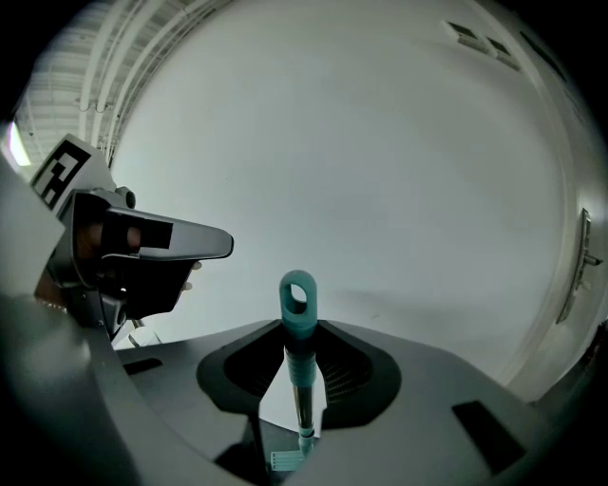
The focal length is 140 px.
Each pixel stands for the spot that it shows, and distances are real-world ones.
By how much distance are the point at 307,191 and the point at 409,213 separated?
0.453 feet

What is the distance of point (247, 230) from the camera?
0.781ft

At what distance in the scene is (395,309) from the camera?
178 mm

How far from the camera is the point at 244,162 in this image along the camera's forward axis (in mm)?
218

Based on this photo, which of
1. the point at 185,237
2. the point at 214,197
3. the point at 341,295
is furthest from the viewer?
the point at 214,197

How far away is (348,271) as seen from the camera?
193mm

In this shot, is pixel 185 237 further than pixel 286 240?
No

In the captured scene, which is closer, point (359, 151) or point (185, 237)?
point (185, 237)

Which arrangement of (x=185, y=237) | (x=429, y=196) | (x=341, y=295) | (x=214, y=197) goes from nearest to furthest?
(x=185, y=237) < (x=429, y=196) < (x=341, y=295) < (x=214, y=197)

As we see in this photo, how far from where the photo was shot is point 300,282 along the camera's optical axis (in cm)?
9.5

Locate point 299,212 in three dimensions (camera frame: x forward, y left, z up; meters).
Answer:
(0.202, 0.006, 0.047)

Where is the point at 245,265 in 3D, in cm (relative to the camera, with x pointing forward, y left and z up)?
(25.2, 10.8, -3.8)

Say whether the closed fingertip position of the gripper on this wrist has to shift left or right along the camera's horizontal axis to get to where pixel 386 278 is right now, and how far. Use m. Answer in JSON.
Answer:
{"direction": "right", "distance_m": 0.119}

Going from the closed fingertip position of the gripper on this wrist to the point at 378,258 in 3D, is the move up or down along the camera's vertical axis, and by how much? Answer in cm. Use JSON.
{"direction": "up", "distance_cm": 3.5}

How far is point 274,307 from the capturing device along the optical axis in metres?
0.24

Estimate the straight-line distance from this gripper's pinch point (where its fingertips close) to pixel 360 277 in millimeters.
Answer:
119

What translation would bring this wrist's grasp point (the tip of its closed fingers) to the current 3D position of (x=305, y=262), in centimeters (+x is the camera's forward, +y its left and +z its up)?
(10.5, -0.9, 2.7)

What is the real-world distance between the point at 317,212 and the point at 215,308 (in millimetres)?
331

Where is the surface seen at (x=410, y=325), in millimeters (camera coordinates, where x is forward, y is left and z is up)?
(173, -164, -123)

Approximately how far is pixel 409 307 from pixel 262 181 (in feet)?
0.96

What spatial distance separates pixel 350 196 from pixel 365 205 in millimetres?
22

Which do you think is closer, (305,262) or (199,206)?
(305,262)

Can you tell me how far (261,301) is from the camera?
251 mm

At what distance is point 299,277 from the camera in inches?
3.76

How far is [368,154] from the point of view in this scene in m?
0.16

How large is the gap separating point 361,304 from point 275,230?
0.17 meters

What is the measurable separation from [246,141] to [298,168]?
4.68 inches
